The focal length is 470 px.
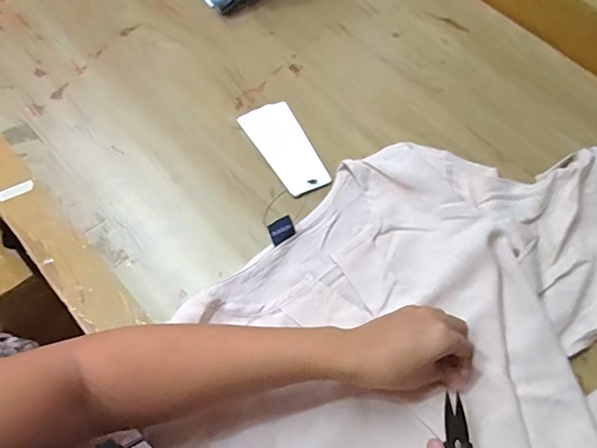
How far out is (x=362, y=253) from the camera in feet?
1.492

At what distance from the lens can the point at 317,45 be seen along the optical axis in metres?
0.572

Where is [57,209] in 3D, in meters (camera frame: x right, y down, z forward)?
(-0.240, -0.014, 0.470)

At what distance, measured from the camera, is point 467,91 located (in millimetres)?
555

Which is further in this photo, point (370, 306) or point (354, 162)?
point (354, 162)

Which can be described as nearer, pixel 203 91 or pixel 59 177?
pixel 59 177

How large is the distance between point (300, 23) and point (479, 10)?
23.6cm

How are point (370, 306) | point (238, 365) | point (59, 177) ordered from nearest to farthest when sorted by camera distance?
point (238, 365), point (370, 306), point (59, 177)

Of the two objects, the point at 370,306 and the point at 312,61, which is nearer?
the point at 370,306

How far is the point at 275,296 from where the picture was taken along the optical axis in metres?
0.433

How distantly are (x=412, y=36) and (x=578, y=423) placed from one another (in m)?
0.453

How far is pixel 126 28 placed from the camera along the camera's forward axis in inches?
22.66

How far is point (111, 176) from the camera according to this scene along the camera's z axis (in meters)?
0.484

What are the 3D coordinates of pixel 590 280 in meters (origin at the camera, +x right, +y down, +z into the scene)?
(0.276, 0.053, 0.446)

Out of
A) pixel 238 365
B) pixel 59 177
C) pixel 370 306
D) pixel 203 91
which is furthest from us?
pixel 203 91

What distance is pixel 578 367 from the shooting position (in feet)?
1.357

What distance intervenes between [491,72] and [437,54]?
0.067 m

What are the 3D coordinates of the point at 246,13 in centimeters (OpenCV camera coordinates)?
(-6.7, -27.3, 60.7)

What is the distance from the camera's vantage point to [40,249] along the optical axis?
448 mm

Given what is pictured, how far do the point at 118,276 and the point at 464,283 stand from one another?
319 mm

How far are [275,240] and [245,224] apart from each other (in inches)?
1.48

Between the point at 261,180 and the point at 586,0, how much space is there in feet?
1.378

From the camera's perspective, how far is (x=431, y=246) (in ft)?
1.483
